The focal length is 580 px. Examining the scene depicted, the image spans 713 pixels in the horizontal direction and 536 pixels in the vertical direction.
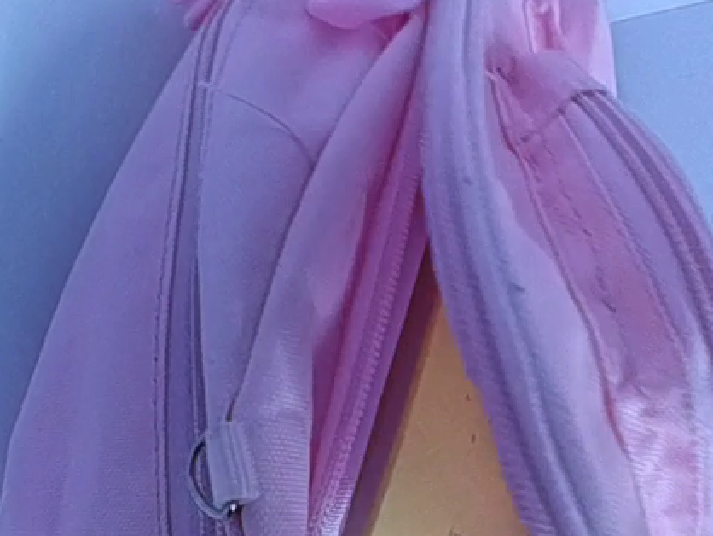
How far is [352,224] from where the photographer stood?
0.125 m

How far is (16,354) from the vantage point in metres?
0.150

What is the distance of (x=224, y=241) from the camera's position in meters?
0.119

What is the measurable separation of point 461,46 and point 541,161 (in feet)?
0.124

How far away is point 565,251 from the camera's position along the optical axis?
0.141 m

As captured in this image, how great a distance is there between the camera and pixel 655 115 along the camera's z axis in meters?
0.707

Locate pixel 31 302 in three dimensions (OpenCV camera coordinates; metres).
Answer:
(-0.097, 0.010, 0.156)

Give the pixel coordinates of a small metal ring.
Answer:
(208, 475)

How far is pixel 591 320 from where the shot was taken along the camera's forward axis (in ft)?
0.448

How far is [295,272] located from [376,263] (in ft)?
0.063

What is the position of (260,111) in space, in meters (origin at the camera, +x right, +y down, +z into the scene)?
(-0.023, -0.038, 0.137)

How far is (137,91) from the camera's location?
0.624 feet

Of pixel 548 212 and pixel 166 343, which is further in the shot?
pixel 548 212

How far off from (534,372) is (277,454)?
0.054 meters

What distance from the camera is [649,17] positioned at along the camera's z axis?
0.708 meters

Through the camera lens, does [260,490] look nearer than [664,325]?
Yes

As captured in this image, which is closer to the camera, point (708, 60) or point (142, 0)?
point (142, 0)

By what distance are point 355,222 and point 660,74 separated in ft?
2.491
